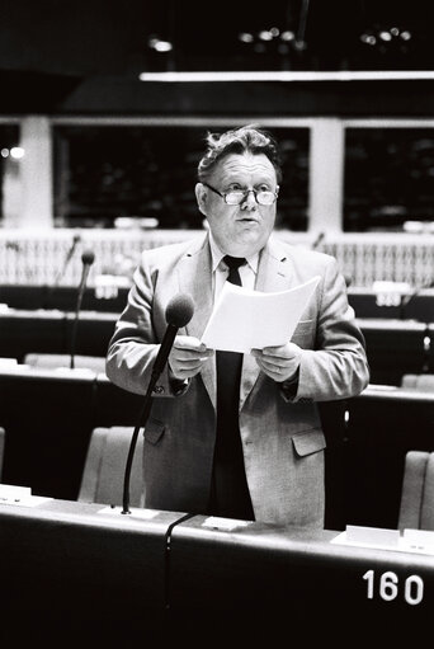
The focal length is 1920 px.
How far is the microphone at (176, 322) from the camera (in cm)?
346.1
